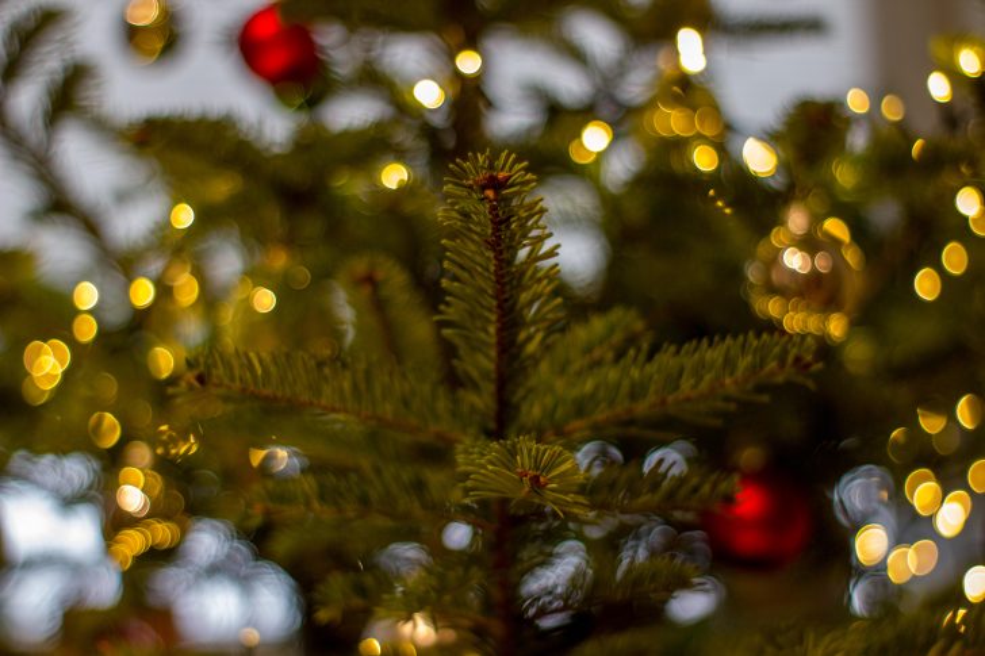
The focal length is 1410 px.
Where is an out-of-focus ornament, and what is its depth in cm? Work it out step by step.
Pixel: (807, 275)
Opposite edges: (798, 203), (813, 333)
Apparent span = √((813 - 798)² + (333 - 203)²) = 131 px
Actual span ≈ 8.0 cm
Depth = focal length × actual span / apparent span = 1410 × 8.0 / 131 = 86.1 cm
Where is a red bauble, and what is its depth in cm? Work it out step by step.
Pixel: (761, 522)
Opposite edges: (712, 541), (808, 505)
Apparent span = √((808 - 712)² + (541 - 505)²) = 103 px
Actual span ≈ 6.2 cm
Depth = focal length × actual span / apparent span = 1410 × 6.2 / 103 = 84.9 cm
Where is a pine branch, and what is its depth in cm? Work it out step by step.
Pixel: (670, 383)
Opposite edges: (524, 418), (811, 350)
Apparent span = √((811 - 524)² + (418 - 350)²) = 295 px
Actual span ≈ 12.6 cm
Depth = focal length × actual span / apparent span = 1410 × 12.6 / 295 = 60.2 cm
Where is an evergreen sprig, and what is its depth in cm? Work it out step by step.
Pixel: (495, 283)
Opposite edges: (487, 156), (501, 437)
Apparent span = √((501 - 487)² + (437 - 156)²) = 281 px
Actual span ≈ 11.4 cm
Depth = focal length × actual span / apparent span = 1410 × 11.4 / 281 = 57.2 cm
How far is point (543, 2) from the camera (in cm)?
90.5
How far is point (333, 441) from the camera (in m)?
0.724
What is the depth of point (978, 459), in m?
0.946
